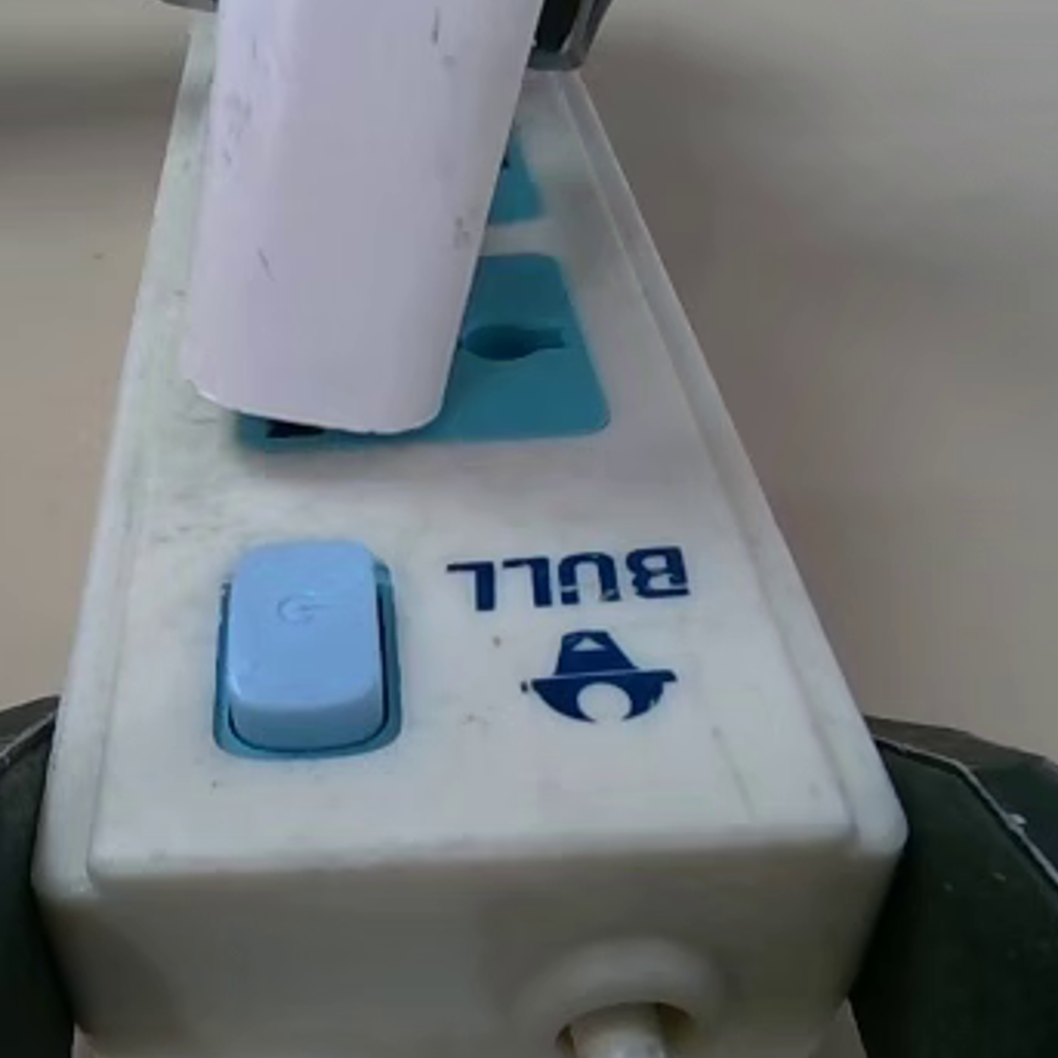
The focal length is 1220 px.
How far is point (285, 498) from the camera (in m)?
0.10
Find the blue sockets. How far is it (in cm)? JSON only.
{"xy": [532, 347], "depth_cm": 11.7}
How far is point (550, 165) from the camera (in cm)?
14.2
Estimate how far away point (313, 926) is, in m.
0.08
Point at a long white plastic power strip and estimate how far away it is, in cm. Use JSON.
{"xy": [461, 723], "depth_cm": 8.3}
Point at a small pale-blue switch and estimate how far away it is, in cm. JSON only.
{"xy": [300, 646], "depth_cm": 8.4}
